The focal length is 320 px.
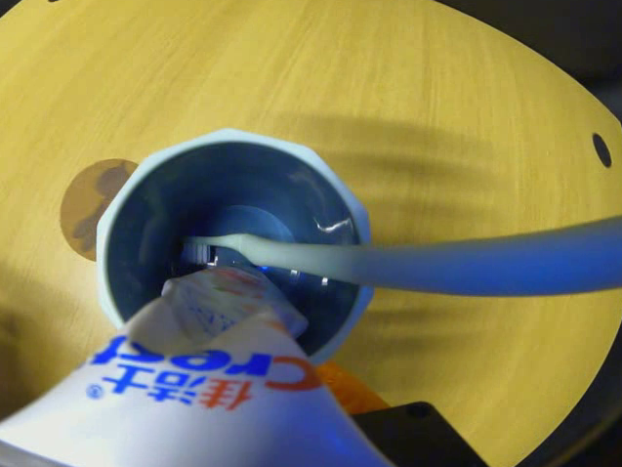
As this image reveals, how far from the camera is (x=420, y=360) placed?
0.652ft

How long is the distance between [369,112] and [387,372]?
0.215 metres

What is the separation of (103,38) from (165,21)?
0.072 m

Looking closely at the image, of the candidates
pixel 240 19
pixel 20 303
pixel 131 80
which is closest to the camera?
pixel 20 303

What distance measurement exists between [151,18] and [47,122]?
0.561 feet

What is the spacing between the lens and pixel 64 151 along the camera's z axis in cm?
19.1

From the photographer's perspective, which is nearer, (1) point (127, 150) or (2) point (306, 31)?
(1) point (127, 150)

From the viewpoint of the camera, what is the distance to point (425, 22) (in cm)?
26.2

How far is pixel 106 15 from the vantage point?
0.716 ft

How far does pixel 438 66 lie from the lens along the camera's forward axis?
0.247 m

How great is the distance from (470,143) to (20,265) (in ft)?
1.288

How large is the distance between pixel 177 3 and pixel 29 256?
0.332 m

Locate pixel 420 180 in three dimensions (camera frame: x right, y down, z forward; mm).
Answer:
(83, -42, 221)

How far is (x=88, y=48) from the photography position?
0.210 meters

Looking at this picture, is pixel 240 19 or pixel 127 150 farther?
pixel 240 19

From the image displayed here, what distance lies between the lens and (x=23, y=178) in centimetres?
18.1

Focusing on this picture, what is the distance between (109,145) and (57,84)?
12.5 centimetres

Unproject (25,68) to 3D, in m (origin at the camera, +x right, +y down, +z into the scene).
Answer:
(-0.314, -0.212, 0.195)

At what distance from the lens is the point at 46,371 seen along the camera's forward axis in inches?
6.32

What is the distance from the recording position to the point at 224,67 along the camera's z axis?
22.1cm

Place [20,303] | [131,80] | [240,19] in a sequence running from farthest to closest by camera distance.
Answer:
[240,19], [131,80], [20,303]

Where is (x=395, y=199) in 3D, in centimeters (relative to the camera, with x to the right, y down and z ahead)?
(6.1, -2.6, 21.6)

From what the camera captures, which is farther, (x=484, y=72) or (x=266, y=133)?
(x=484, y=72)
